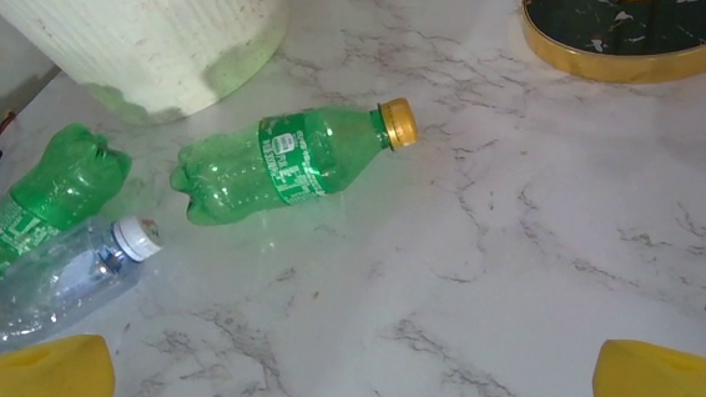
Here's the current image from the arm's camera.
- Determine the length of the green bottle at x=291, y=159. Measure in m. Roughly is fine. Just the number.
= 0.15
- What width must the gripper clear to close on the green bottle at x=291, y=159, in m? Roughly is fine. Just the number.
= 0.05
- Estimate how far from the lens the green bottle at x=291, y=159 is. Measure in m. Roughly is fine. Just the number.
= 0.29
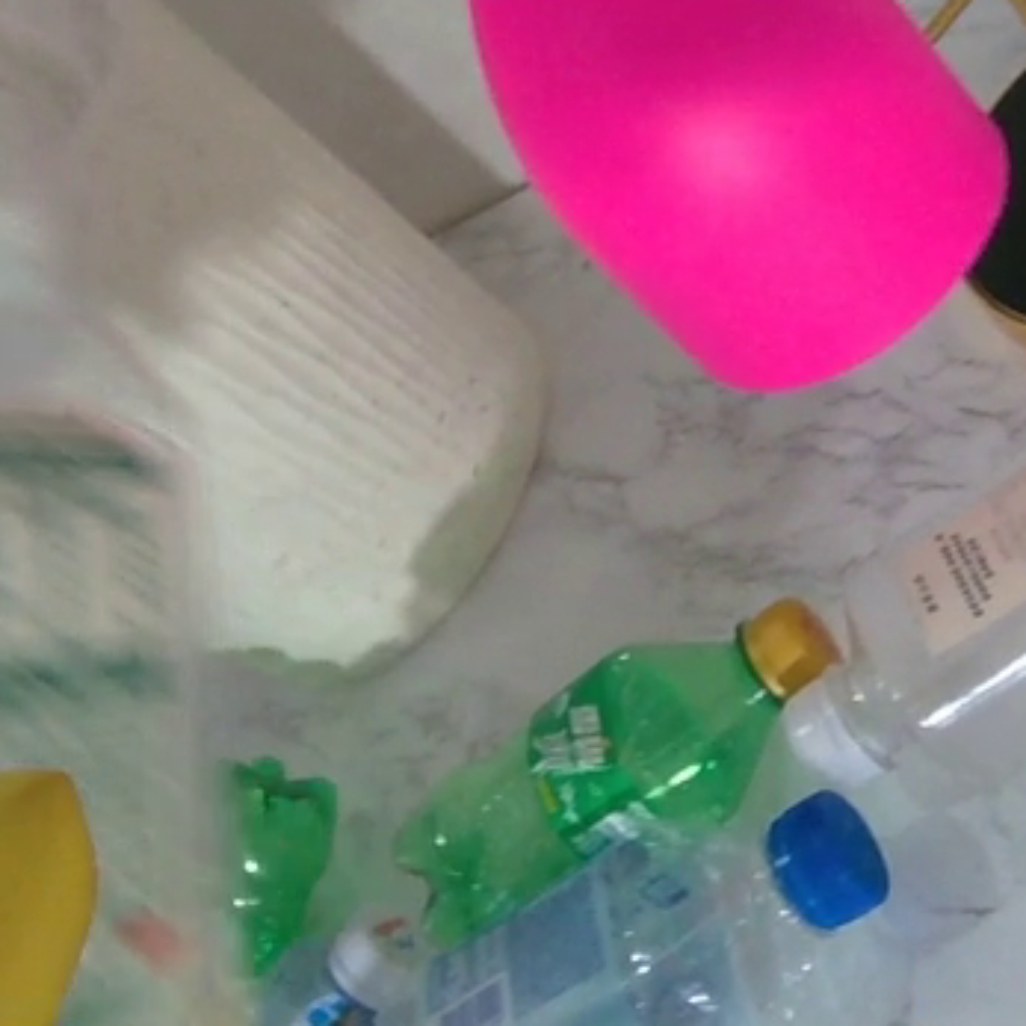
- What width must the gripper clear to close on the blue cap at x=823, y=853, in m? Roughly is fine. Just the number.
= 0.03
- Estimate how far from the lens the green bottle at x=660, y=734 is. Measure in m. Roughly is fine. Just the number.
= 0.34
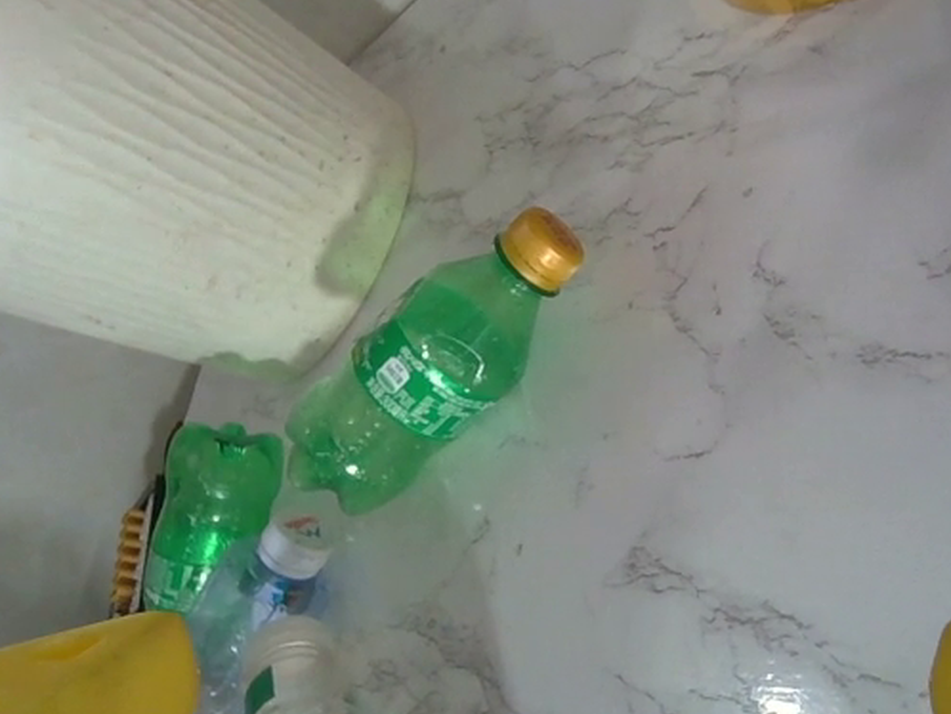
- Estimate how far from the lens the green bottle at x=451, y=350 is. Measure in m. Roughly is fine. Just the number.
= 0.29
